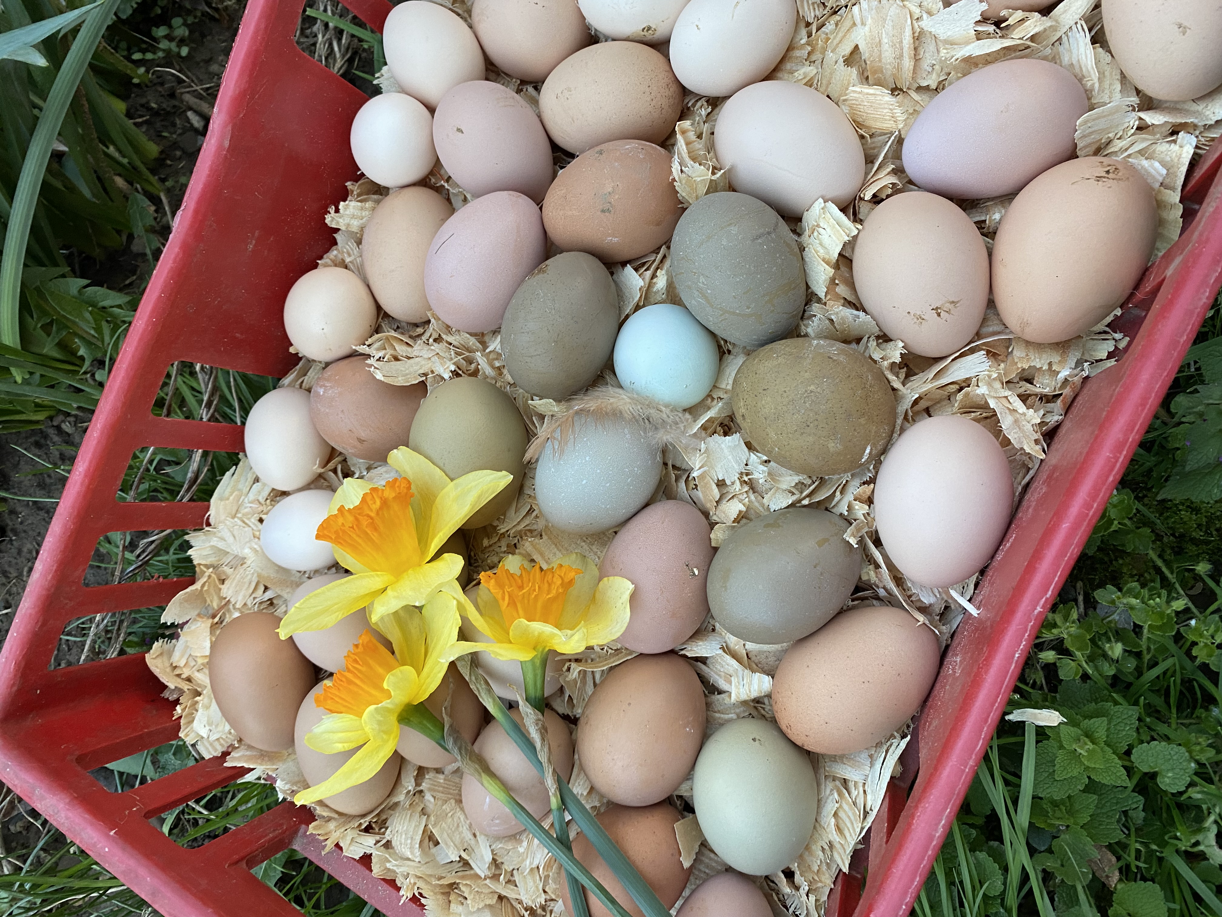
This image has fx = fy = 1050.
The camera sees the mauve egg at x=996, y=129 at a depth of 326 mm.
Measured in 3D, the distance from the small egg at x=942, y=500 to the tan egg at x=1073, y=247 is 83 mm.
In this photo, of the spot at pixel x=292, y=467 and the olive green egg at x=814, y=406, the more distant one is the spot at pixel x=292, y=467.
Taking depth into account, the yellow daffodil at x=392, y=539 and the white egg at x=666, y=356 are 107 mm apart.
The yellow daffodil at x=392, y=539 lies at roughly 316 mm from the camera.
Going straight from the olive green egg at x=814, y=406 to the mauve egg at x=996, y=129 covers 105 mm.
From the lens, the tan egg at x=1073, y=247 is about 305 mm away.
